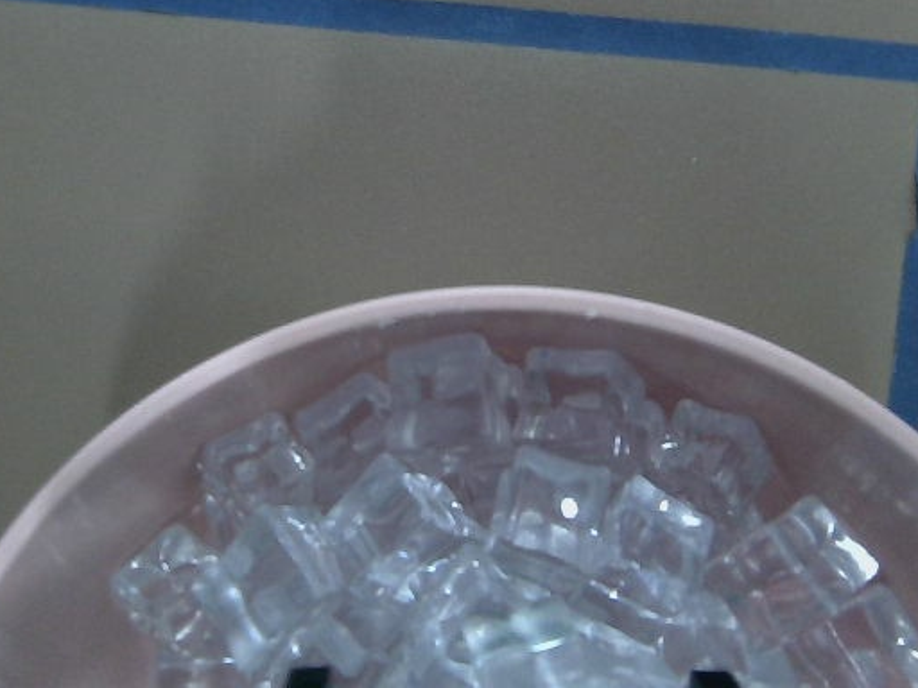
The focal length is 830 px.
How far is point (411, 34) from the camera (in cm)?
22.6
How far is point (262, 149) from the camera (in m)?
0.23
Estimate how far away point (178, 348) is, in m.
0.23
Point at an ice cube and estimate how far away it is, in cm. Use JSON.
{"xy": [549, 498], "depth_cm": 17.1}
